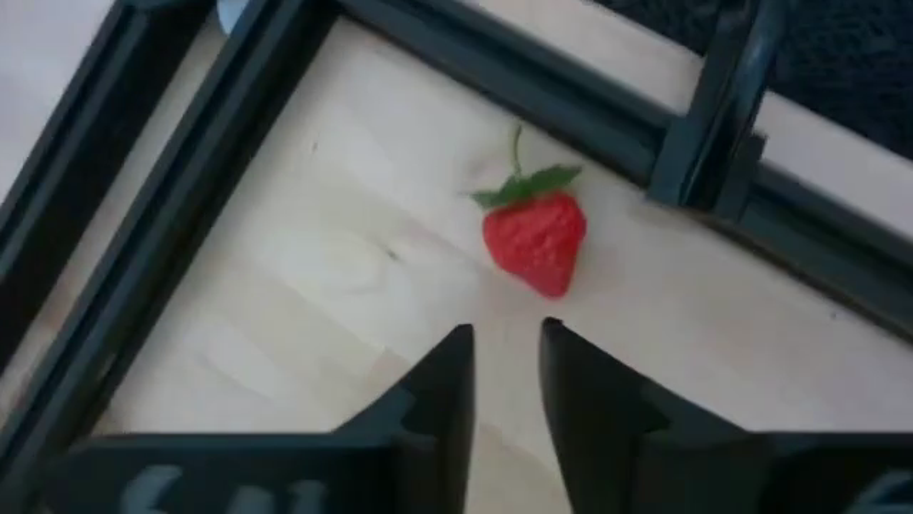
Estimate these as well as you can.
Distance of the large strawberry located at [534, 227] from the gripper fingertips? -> About 4.0 cm.
